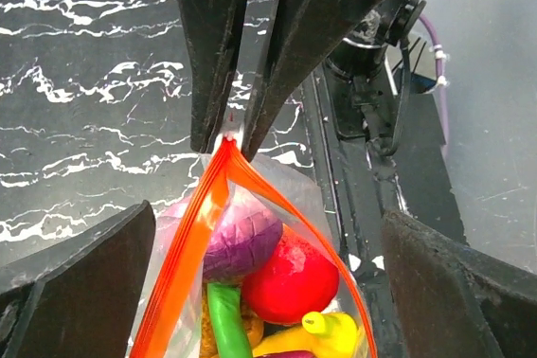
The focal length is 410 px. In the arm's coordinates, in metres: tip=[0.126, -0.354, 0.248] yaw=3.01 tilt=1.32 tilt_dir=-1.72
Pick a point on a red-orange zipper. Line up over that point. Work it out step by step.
Red-orange zipper: at (193, 230)
Going straight down, the gripper lands at: (257, 268)
Error right in the picture ~ -0.024 m
Error up in the picture ~ -0.008 m, after correcting for the viewing angle (in raw pixels, the point is above the landing spot)
Picture right, in the arm's axes = (cos(yaw), sin(yaw)) = (cos(3.01), sin(3.01)) = (-0.991, 0.131)
Picture up, in the arm's axes = (-sin(yaw), cos(yaw)) = (-0.131, -0.991)
Move = error right * picture right + error up * picture up = -0.024 * (-0.991, 0.131) + (-0.008) * (-0.131, -0.991) = (0.025, 0.005) m
New position = tip + move = (0.126, -0.354) + (0.025, 0.005) = (0.151, -0.349) m
Length of the move = sqrt(0.025**2 + 0.005**2) = 0.025 m
Lined up before the move (within 0.02 m)? 0.025 >= 0.02, so no
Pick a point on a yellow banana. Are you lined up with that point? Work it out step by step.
Yellow banana: at (331, 339)
Going straight down, the gripper lands at: (257, 268)
Error right in the picture ~ 0.047 m
Error up in the picture ~ -0.034 m
Picture right, in the arm's axes = (cos(yaw), sin(yaw)) = (cos(3.01), sin(3.01)) = (-0.991, 0.131)
Picture up, in the arm's axes = (-sin(yaw), cos(yaw)) = (-0.131, -0.991)
Move = error right * picture right + error up * picture up = 0.047 * (-0.991, 0.131) + (-0.034) * (-0.131, -0.991) = (-0.042, 0.040) m
New position = tip + move = (0.126, -0.354) + (-0.042, 0.040) = (0.084, -0.314) m
Length of the move = sqrt((-0.042)**2 + 0.040**2) = 0.058 m
Lined up (within 0.02 m)? 0.058 >= 0.02, so no
